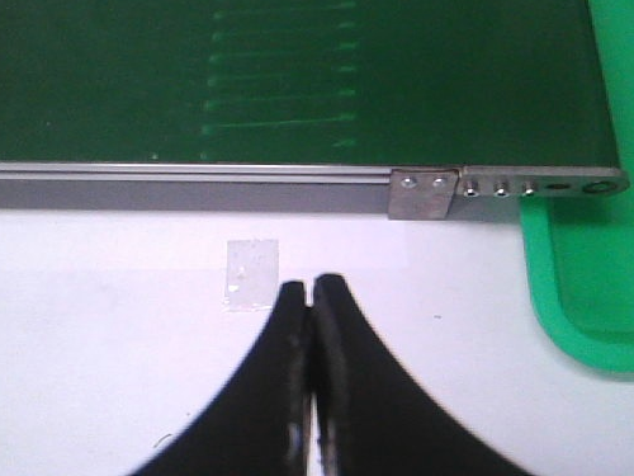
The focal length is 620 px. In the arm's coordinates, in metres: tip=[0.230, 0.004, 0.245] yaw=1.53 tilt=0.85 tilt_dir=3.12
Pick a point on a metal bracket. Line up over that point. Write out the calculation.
Metal bracket: pixel (421, 193)
Going straight down, the gripper lands at: (333, 435)
Error right in the picture ≈ 0.052 m
Error up in the picture ≈ 0.111 m
Picture right, in the arm's axes = (cos(yaw), sin(yaw)) = (cos(1.53), sin(1.53)) = (0.041, 0.999)
Picture up, in the arm's axes = (-sin(yaw), cos(yaw)) = (-0.999, 0.041)
Move = error right × picture right + error up × picture up = 0.052 × (0.041, 0.999) + 0.111 × (-0.999, 0.041) = (-0.109, 0.056) m
New position = tip + move = (0.230, 0.004) + (-0.109, 0.056) = (0.121, 0.060) m
Length of the move = √((-0.109)² + 0.056²) = 0.123 m
Lined up before moving (within 0.02 m)? 0.123 ≥ 0.02, so no
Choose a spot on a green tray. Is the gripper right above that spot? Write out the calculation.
Green tray: pixel (621, 267)
Going straight down, the gripper lands at: (333, 435)
Error right in the picture ≈ 0.162 m
Error up in the picture ≈ 0.082 m
Picture right, in the arm's axes = (cos(yaw), sin(yaw)) = (cos(1.53), sin(1.53)) = (0.041, 0.999)
Picture up, in the arm's axes = (-sin(yaw), cos(yaw)) = (-0.999, 0.041)
Move = error right × picture right + error up × picture up = 0.162 × (0.041, 0.999) + 0.082 × (-0.999, 0.041) = (-0.075, 0.165) m
New position = tip + move = (0.230, 0.004) + (-0.075, 0.165) = (0.155, 0.169) m
Length of the move = √((-0.075)² + 0.165²) = 0.181 m
Lined up (within 0.02 m)? 0.181 ≥ 0.02, so no
